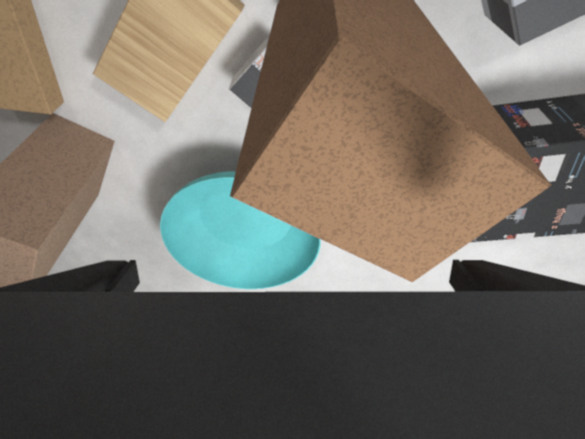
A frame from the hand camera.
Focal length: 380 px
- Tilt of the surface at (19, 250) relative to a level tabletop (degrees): 1 degree
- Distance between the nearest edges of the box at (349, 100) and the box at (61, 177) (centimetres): 19.2 centimetres
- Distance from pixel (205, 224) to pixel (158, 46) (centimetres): 19.5 centimetres
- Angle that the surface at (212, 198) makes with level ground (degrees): 0 degrees
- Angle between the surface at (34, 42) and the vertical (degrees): 0 degrees
